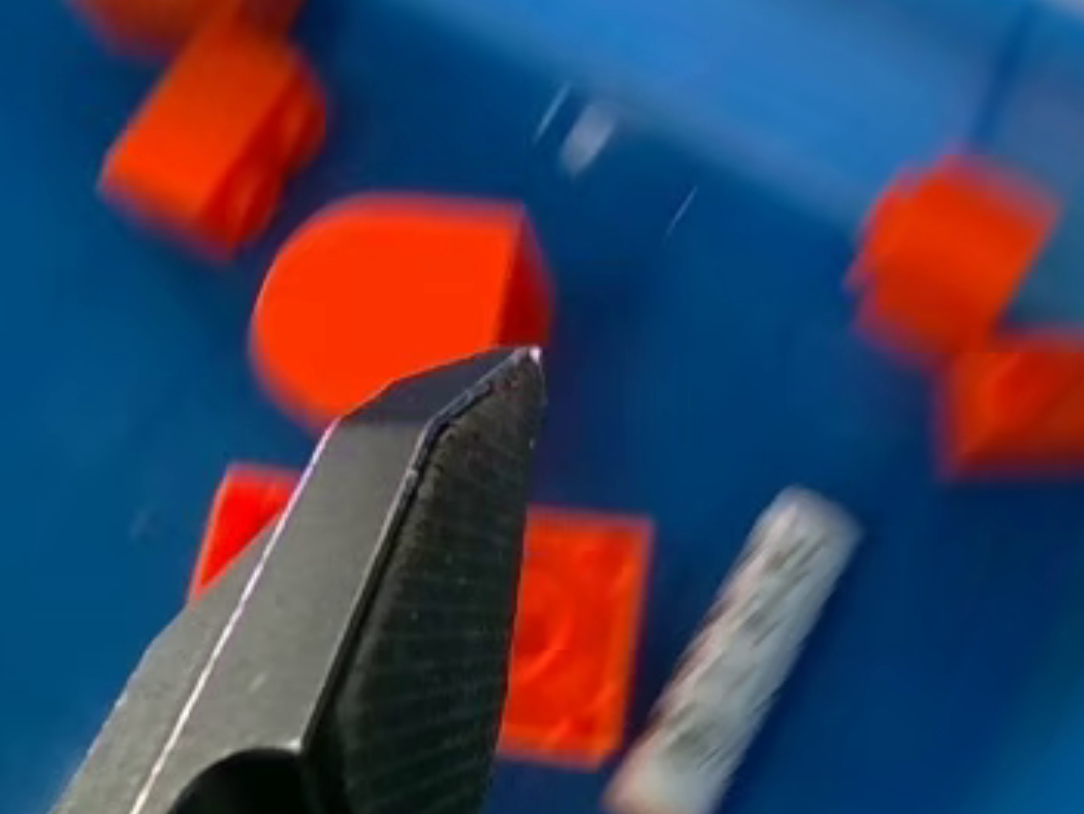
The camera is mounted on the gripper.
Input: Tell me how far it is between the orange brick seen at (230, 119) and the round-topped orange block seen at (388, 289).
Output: Approximately 1.9 in
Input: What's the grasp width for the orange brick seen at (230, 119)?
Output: Approximately 1.0 in
